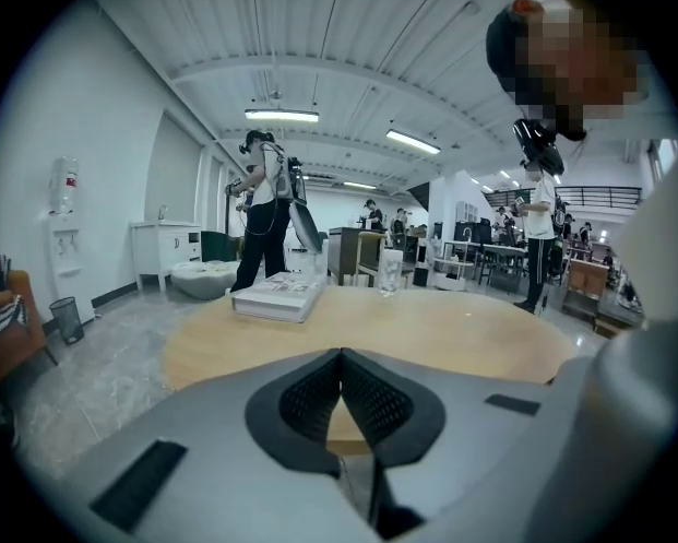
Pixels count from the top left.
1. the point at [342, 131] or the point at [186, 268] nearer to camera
point at [186, 268]
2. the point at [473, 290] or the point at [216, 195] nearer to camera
point at [473, 290]
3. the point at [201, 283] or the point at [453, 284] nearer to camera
point at [201, 283]
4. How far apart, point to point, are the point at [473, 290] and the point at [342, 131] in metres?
3.74
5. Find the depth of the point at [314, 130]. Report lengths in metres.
2.67
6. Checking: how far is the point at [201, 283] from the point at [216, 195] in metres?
3.36
